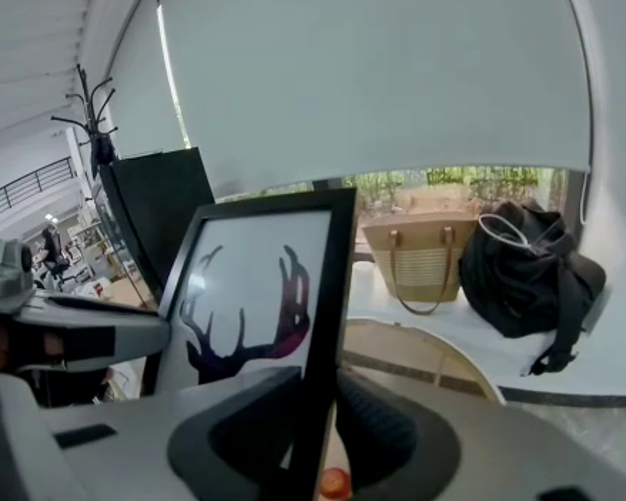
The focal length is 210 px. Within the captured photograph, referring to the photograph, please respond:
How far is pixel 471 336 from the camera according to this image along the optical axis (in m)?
0.479

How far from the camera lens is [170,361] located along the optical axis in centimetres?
13.9

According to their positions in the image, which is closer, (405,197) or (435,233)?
(435,233)

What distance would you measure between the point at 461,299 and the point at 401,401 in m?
0.692

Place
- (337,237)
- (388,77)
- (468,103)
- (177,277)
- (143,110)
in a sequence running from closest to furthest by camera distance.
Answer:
(337,237), (177,277), (468,103), (388,77), (143,110)

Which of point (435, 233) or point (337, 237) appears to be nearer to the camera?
point (337, 237)

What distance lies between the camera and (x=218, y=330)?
0.135 metres

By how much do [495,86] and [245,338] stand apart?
0.729m

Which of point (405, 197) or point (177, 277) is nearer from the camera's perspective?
point (177, 277)

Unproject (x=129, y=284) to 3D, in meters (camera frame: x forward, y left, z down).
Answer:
(1.176, 1.220, 0.220)

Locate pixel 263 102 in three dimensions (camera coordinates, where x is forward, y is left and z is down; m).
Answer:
(0.742, 0.199, -0.581)

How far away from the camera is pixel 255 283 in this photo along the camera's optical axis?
0.137 metres

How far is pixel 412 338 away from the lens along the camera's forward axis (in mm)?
476

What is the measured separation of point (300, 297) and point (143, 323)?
12.1 centimetres

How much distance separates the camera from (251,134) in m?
0.844

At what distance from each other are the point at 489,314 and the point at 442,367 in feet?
0.639

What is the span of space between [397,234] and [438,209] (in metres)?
0.451

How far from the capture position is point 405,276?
61.1 cm

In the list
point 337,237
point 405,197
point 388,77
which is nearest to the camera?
point 337,237

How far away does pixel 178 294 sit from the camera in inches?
6.09

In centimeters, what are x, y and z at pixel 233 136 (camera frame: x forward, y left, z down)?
(90.0, 37.0, -52.5)

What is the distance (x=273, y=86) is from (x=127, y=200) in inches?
25.35

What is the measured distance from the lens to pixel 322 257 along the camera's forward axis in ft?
0.421
